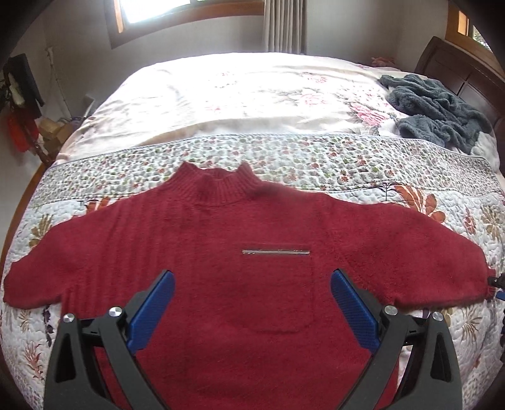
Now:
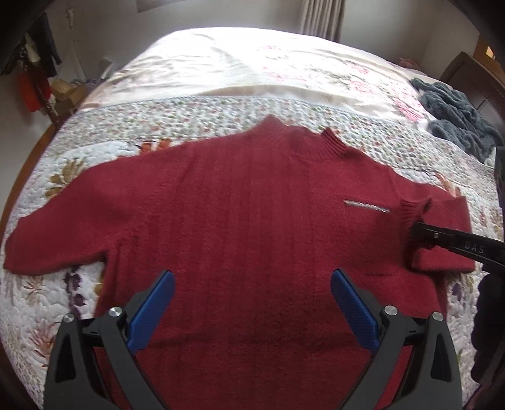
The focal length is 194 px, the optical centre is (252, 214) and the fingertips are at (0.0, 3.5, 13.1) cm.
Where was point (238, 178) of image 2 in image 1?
[146, 235]
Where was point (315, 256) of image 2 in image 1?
[201, 311]
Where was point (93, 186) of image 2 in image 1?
[55, 243]
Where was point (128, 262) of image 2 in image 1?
[74, 305]
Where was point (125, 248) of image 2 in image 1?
[73, 295]
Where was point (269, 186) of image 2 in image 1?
[167, 242]
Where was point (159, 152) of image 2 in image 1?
[97, 212]
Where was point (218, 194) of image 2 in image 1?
[131, 251]
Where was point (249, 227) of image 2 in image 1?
[147, 282]
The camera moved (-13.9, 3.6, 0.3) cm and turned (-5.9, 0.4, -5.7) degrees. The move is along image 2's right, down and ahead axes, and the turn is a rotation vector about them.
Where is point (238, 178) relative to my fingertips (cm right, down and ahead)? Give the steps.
Same point in image 1: (146, 235)
Lens distortion: too large to triangulate
Depth by eye: about 24.6 cm
Right of the camera = (x - centre x) * depth / focal length = (238 - 252) * 24.6 / 194 = -1.8 cm
Down from the camera = (y - centre y) * depth / focal length = (178 - 214) * 24.6 / 194 = -4.6 cm
Offset = (right, down, depth) - fingertips = (-1.8, -4.6, 24.6) - (0.0, 3.5, 13.1) = (-1.8, -8.1, 11.5) cm
Would the fingertips close on that exact spot? no
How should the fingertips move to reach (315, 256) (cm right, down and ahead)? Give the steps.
Same point in image 1: (201, 311)
Lens distortion: too large to triangulate
Depth by eye: about 20.0 cm
Right of the camera: about 6.9 cm
Down from the camera: about 4.6 cm
Offset = (right, down, depth) - fingertips = (6.9, 4.6, 20.0) - (0.0, 3.5, 13.1) = (6.9, 1.1, 6.9) cm
Would the fingertips close on that exact spot? no
